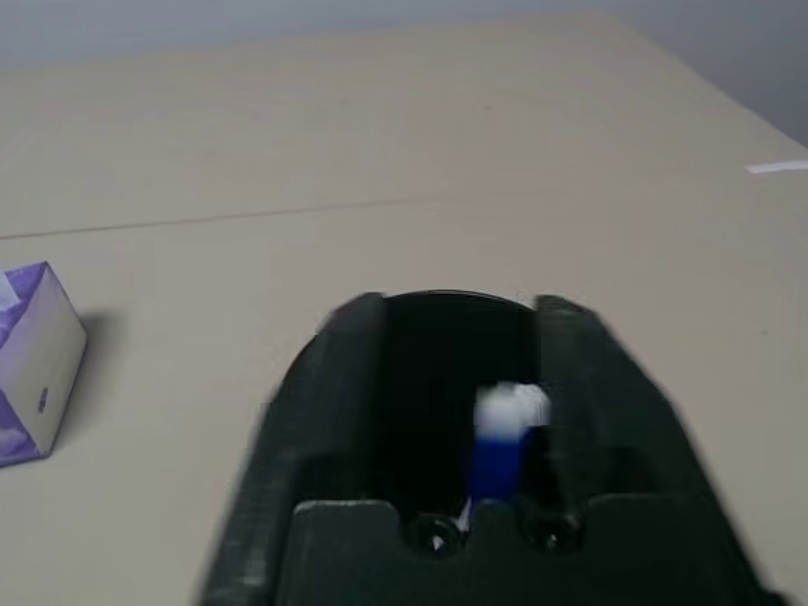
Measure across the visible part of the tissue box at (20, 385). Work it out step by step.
True span ≈ 10.5 cm
Endpoints: (20, 267), (20, 462)
Span in the image = 462 − 267 = 195 px
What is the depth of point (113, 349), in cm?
34.3
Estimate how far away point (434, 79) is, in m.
0.698
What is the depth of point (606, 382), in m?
0.089
